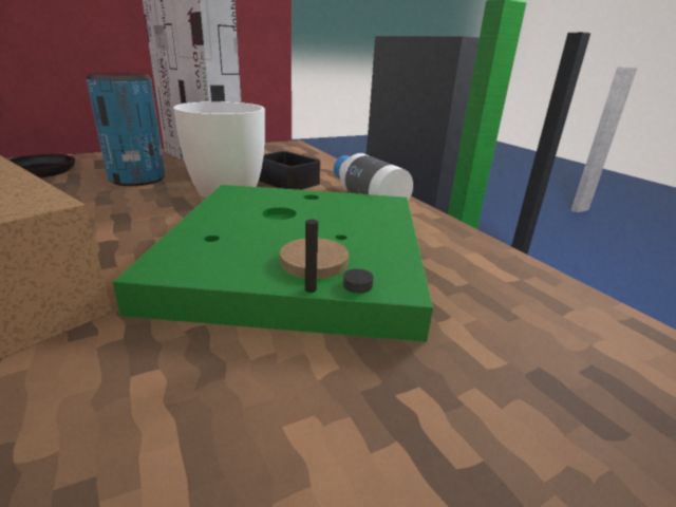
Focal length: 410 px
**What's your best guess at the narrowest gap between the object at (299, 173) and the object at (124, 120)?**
4.5 in

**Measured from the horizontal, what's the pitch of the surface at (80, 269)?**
90 deg

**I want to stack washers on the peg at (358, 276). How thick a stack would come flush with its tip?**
0.3 in

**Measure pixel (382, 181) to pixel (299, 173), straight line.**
4.7 in

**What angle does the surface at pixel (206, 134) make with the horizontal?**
88 deg

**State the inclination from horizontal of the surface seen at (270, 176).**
90 deg

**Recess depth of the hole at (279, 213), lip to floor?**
0.3 in

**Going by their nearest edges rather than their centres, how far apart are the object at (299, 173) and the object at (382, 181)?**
0.8 in

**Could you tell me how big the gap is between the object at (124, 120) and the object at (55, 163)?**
2.3 in

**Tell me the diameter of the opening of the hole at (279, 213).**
1.2 in

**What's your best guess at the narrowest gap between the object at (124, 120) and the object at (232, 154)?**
1.6 in

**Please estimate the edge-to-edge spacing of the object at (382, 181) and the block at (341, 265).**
0.2 in

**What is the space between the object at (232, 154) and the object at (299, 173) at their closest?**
0.4 in

